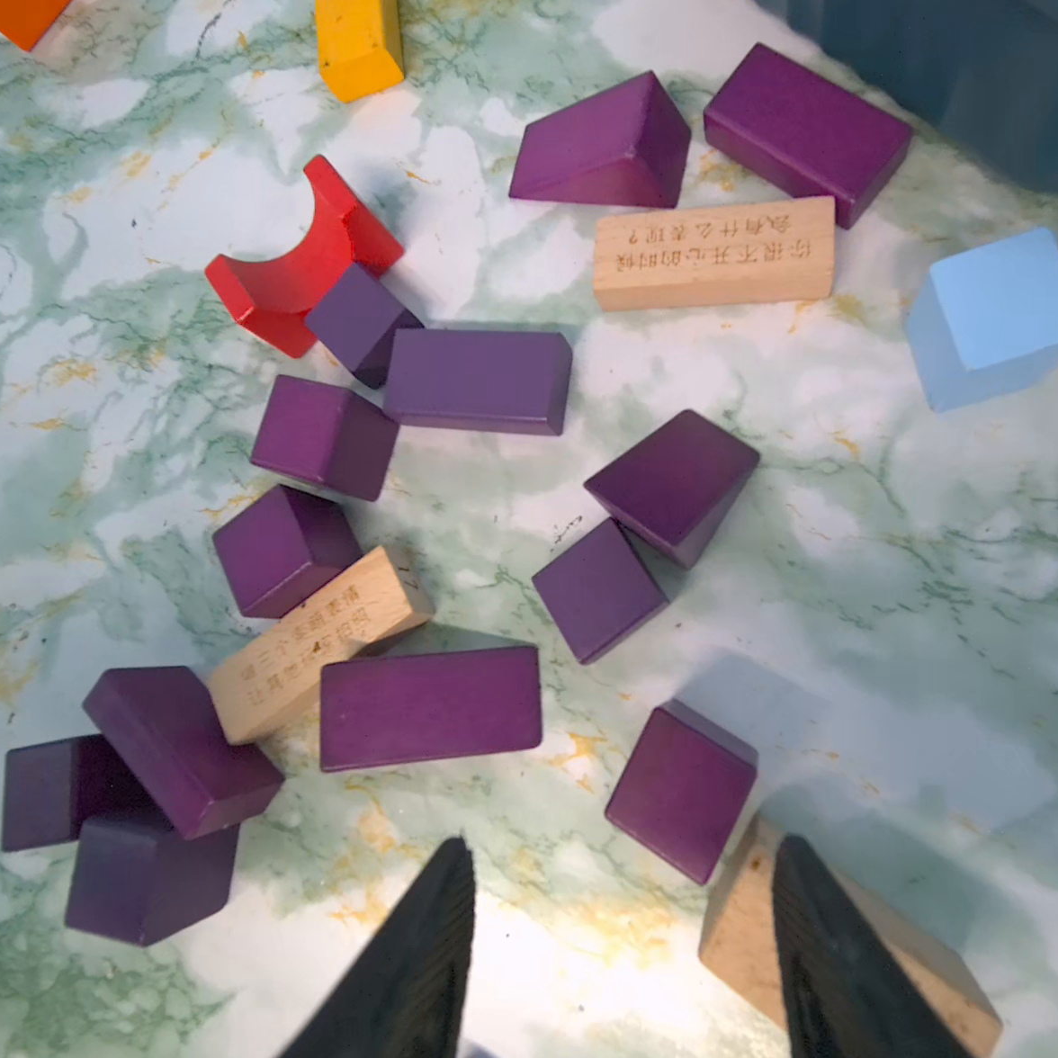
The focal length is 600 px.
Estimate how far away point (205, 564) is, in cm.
22.3
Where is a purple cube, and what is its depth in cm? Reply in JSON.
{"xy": [683, 789], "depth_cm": 15.0}
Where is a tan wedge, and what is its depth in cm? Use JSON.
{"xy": [736, 922], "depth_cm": 14.2}
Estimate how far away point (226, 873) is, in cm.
19.5
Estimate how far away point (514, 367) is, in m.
0.19
